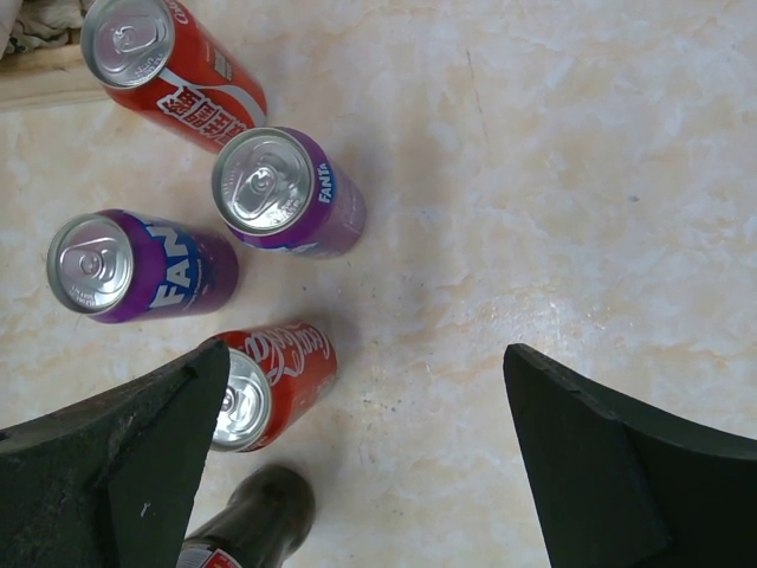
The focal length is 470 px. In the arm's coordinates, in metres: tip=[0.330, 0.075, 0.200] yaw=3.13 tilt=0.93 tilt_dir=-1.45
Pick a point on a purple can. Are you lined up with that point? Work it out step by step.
Purple can: pixel (120, 265)
Going straight down, the gripper lands at: (413, 329)
Offset right in the picture ≈ -0.145 m
Offset up in the picture ≈ 0.036 m
Picture right, in the arm's axes = (cos(yaw), sin(yaw)) = (cos(3.13), sin(3.13)) = (-1.000, 0.012)
Picture up, in the arm's axes = (-sin(yaw), cos(yaw)) = (-0.012, -1.000)
Move = offset right × picture right + offset up × picture up = -0.145 × (-1.000, 0.012) + 0.036 × (-0.012, -1.000) = (0.145, -0.038) m
Target = tip + move = (0.330, 0.075) + (0.145, -0.038) = (0.475, 0.037) m
Length of the move = √(0.145² + (-0.038)²) = 0.150 m
Lined up (within 0.02 m)? 0.150 ≥ 0.02, so no
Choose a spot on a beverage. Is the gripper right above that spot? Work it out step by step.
Beverage: pixel (282, 195)
Going straight down, the gripper lands at: (413, 329)
Offset right in the picture ≈ -0.056 m
Offset up in the picture ≈ 0.069 m
Picture right, in the arm's axes = (cos(yaw), sin(yaw)) = (cos(3.13), sin(3.13)) = (-1.000, 0.012)
Picture up, in the arm's axes = (-sin(yaw), cos(yaw)) = (-0.012, -1.000)
Move = offset right × picture right + offset up × picture up = -0.056 × (-1.000, 0.012) + 0.069 × (-0.012, -1.000) = (0.055, -0.070) m
Target = tip + move = (0.330, 0.075) + (0.055, -0.070) = (0.385, 0.005) m
Length of the move = √(0.055² + (-0.070)²) = 0.089 m
Lined up (within 0.02 m)? 0.089 ≥ 0.02, so no
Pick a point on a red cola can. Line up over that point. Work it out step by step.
Red cola can: pixel (282, 369)
Going straight down, the gripper lands at: (413, 329)
Offset right in the picture ≈ -0.060 m
Offset up in the picture ≈ -0.018 m
Picture right, in the arm's axes = (cos(yaw), sin(yaw)) = (cos(3.13), sin(3.13)) = (-1.000, 0.012)
Picture up, in the arm's axes = (-sin(yaw), cos(yaw)) = (-0.012, -1.000)
Move = offset right × picture right + offset up × picture up = -0.060 × (-1.000, 0.012) + (-0.018) × (-0.012, -1.000) = (0.060, 0.017) m
Target = tip + move = (0.330, 0.075) + (0.060, 0.017) = (0.390, 0.092) m
Length of the move = √(0.060² + 0.017²) = 0.062 m
Lined up already (within 0.02 m)? 0.062 ≥ 0.02, so no
